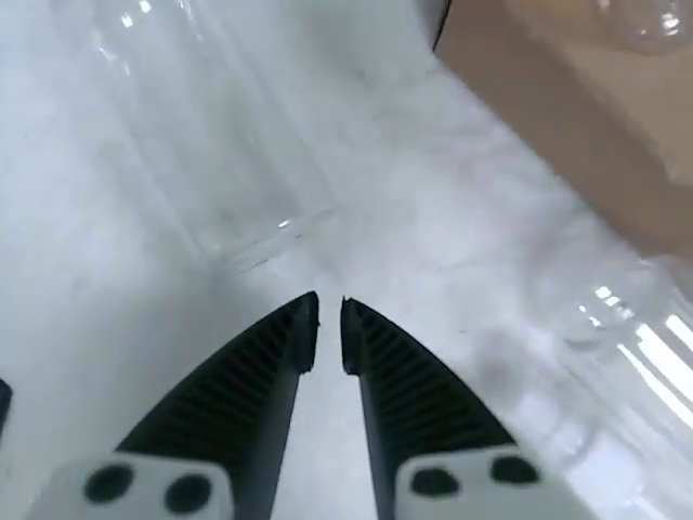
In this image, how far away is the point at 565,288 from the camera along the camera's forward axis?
15.6cm

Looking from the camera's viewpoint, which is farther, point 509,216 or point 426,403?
point 509,216

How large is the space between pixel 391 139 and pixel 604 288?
0.08 meters

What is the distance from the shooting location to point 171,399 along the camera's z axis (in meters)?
0.10

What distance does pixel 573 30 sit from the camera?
160 millimetres

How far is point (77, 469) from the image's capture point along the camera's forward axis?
7.5 centimetres

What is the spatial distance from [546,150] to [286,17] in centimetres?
9.3

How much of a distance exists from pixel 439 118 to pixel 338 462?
11.4 centimetres

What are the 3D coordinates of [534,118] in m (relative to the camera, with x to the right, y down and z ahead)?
(0.052, -0.041, 0.142)

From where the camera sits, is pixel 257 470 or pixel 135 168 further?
pixel 135 168

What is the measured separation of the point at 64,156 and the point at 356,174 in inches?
3.72

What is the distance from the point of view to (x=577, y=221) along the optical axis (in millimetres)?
157

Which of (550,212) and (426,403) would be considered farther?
(550,212)

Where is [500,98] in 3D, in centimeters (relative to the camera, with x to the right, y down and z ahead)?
(4.3, -4.8, 14.6)

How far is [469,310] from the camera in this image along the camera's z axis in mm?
156

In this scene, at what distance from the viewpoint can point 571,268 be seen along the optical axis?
15.6cm

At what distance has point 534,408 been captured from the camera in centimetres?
15.4

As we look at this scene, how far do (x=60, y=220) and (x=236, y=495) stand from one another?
0.12 m

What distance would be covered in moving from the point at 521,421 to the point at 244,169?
11.9 centimetres

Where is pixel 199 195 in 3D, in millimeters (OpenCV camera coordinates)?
(-50, -21, 158)

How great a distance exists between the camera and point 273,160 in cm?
15.8
